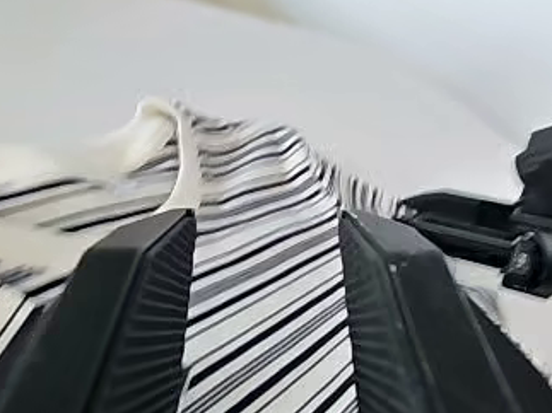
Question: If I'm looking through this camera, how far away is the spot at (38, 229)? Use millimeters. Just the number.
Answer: 198

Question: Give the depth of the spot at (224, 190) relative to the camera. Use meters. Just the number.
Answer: 0.283

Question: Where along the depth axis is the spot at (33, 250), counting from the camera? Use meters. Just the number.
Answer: 0.189

